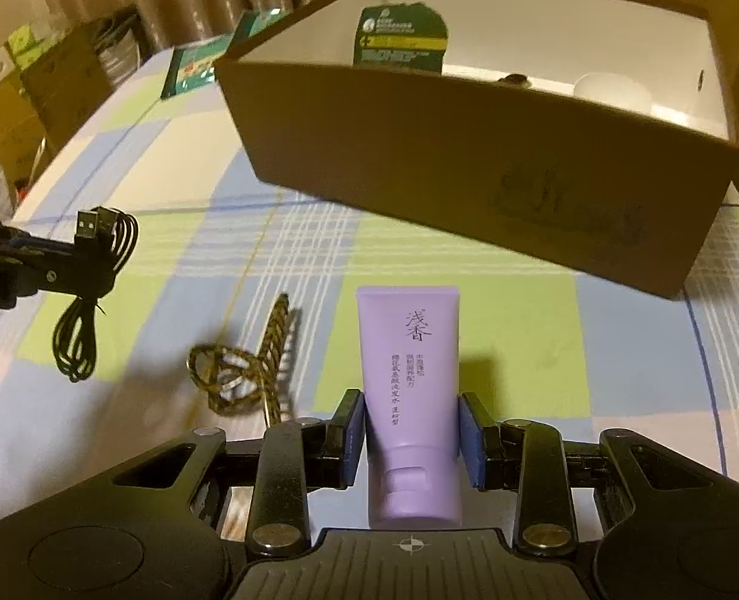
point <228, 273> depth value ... 328 mm
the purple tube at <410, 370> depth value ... 135 mm
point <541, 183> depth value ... 233 mm
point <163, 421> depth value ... 259 mm
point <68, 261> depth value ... 194 mm
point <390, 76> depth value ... 229 mm
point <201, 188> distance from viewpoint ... 404 mm
